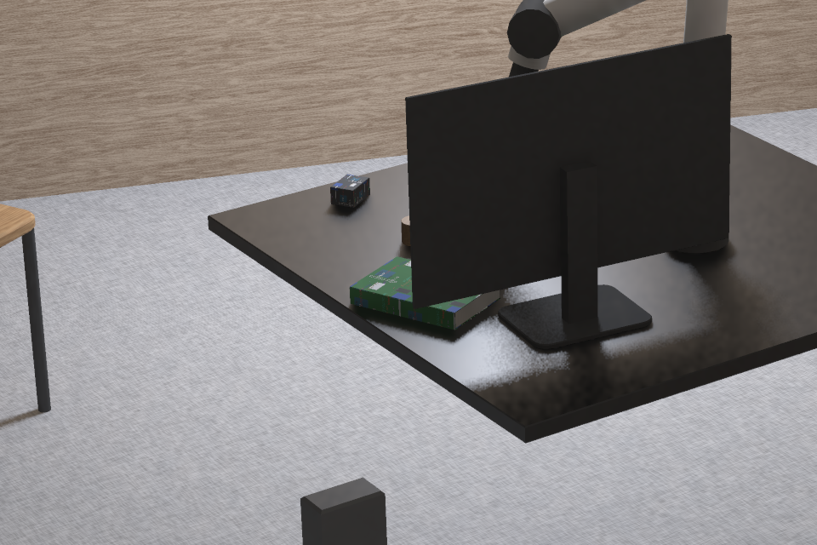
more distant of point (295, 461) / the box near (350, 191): point (295, 461)
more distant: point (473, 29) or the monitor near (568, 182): point (473, 29)
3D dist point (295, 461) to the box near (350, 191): 3 ft
